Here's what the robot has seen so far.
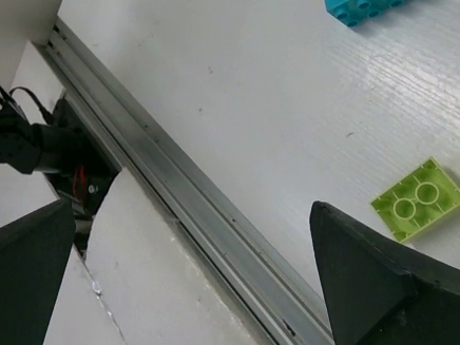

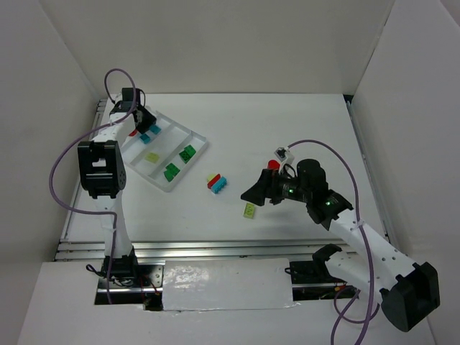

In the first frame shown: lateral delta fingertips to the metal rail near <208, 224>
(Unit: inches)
To line the gripper up with the metal rail near <208, 224>, it needs to move 0.3 inches right.

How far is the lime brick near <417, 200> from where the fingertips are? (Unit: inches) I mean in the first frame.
Measured from the fingertips, the lime brick near <417, 200> is 6.3 inches away.

